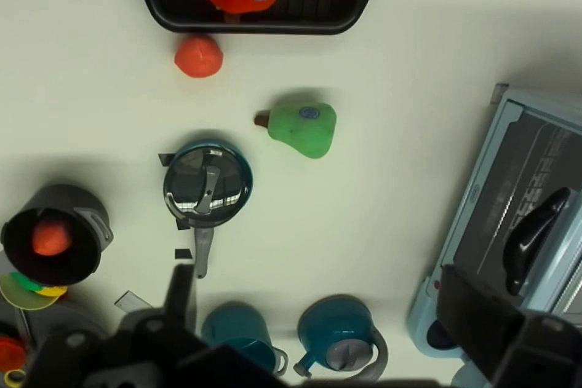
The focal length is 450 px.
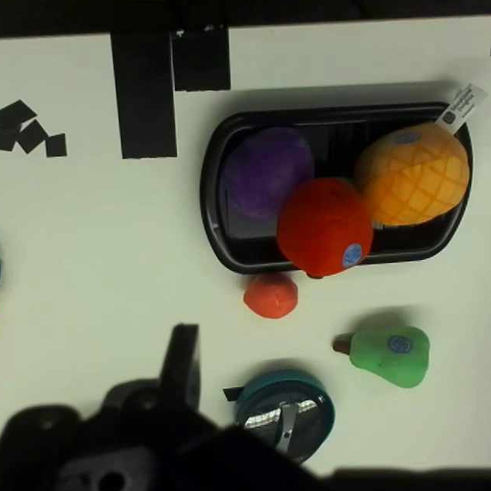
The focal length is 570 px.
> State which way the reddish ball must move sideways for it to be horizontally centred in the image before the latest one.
right
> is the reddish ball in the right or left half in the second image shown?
right
